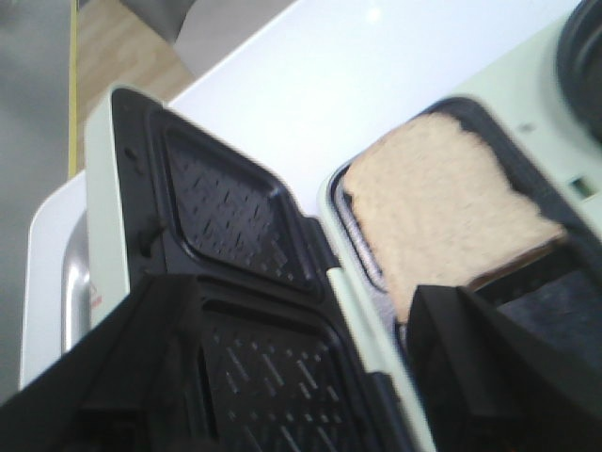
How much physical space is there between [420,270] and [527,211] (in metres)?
0.072

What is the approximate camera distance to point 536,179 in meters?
0.301

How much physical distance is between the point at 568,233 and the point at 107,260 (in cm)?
25.4

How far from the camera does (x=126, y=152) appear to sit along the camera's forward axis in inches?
9.07

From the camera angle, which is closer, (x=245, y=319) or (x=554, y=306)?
(x=245, y=319)

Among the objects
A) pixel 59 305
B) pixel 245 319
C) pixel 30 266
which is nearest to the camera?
pixel 245 319

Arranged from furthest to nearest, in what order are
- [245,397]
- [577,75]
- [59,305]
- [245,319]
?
[59,305] → [577,75] → [245,319] → [245,397]

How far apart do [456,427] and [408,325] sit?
3.4cm

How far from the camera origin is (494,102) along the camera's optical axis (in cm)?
34.1

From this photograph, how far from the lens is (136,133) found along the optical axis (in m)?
0.247

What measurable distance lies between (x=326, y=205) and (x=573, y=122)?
0.594ft

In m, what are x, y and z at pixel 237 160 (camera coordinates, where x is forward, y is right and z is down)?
(0.323, -0.045, -0.031)

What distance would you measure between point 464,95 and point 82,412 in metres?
0.346

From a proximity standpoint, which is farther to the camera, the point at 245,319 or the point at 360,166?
the point at 360,166

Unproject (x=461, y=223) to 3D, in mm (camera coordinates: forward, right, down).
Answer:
(296, 102, 12)

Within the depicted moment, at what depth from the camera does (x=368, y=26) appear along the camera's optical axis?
536mm

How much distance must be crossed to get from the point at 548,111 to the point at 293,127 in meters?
0.278

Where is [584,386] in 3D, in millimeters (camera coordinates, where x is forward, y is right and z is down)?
(69, 42, 27)

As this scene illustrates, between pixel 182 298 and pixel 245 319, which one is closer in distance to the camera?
pixel 182 298

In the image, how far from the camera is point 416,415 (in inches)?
10.89

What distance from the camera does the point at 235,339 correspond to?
0.213 m

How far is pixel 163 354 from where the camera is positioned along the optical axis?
8.2 cm

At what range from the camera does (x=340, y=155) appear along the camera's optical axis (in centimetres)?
46.9
